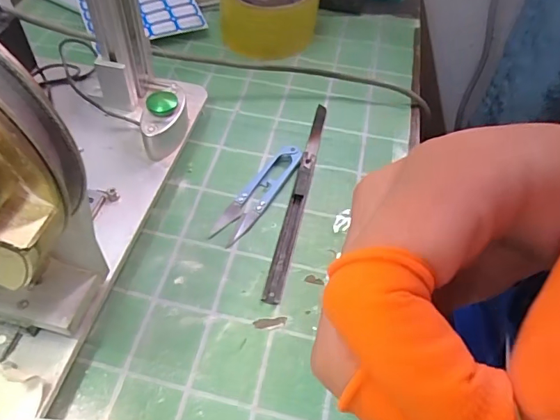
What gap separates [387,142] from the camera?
1.271 ft

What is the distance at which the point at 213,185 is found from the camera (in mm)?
349

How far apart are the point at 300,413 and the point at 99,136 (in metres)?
0.246

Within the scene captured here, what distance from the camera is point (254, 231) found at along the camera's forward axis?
1.059ft

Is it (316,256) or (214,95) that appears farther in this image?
(214,95)

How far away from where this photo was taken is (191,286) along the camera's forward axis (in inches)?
11.59

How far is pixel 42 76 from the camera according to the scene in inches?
15.01

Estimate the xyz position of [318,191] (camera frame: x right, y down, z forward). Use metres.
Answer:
(0.030, -0.014, 0.351)

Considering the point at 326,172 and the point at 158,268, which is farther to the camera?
the point at 326,172

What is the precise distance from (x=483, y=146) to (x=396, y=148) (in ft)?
0.905

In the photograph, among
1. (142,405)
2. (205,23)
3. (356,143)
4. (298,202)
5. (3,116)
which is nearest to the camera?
(3,116)

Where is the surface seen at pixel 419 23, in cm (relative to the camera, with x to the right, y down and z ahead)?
(15.2, -20.4, 50.4)

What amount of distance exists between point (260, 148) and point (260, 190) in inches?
1.87

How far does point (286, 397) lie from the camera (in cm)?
25.5

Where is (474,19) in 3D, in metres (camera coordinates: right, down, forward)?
(0.282, -0.278, 0.675)

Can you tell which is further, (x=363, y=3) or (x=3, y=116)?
(x=363, y=3)

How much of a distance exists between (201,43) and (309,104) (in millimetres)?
146

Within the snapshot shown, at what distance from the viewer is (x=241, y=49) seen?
45.1cm

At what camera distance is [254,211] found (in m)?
0.331

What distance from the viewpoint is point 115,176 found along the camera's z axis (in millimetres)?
322

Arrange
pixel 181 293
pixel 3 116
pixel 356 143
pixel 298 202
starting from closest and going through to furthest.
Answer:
pixel 3 116, pixel 181 293, pixel 298 202, pixel 356 143

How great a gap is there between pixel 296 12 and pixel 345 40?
74mm

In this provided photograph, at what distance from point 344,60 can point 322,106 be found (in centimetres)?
7.6
